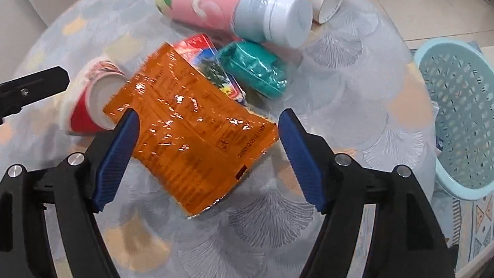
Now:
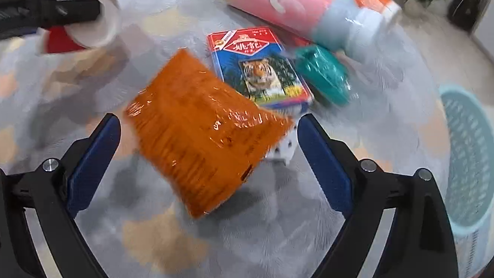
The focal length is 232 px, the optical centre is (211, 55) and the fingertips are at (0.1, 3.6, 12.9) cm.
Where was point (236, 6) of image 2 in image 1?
[177, 19]
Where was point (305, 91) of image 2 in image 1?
[235, 90]
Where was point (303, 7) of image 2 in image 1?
[218, 7]
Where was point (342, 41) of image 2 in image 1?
[261, 30]
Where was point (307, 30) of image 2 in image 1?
[228, 28]
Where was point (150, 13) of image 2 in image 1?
[107, 43]
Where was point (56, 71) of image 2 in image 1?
[42, 113]
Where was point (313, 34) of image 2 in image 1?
[233, 31]
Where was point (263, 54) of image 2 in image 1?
[196, 62]
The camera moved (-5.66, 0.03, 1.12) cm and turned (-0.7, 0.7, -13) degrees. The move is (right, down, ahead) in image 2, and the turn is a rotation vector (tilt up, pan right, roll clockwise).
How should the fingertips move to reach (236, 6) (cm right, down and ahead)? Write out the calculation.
Same point in image 1: (177, 19)
Lens distortion: small
With the camera's turn undone = (177, 19) rotated by (0.7, -0.7, 13) degrees = (183, 9)
Parallax in x = 183 - 236 = -53 px
Pixels from centre = 183 - 211 = -28 px
Depth = (focal length * move right - pixels from centre * move ahead) / parallax = (232 * (-5.66) - (-28) * 1.12) / (-53) = (-1313.12 - (-31.36)) / (-53) = -1281.76 / (-53) = 24.2 cm
Right of the camera = (x - centre x) * depth / focal length = (236 - 211) * 24.2 / 232 = 2.6 cm
Down from the camera = (y - centre y) * depth / focal length = (6 - 55) * 24.2 / 232 = -5.1 cm
Offset = (right, down, depth) - fingertips = (2.6, -5.1, 24.2) - (0.1, 3.6, 12.9) = (2.5, -8.7, 11.3) cm
Would the fingertips close on that exact spot? no
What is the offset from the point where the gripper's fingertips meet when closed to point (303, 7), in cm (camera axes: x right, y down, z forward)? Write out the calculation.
Same point in image 1: (218, 7)
Lens distortion: too large to triangulate
Depth ≈ 16.0 cm
Right of the camera ≈ 6.8 cm
Down from the camera ≈ -3.6 cm
Offset = (right, down, depth) - fingertips = (6.8, -3.6, 16.0) - (0.1, 3.6, 12.9) = (6.7, -7.2, 3.1) cm
Would the fingertips close on that exact spot? no
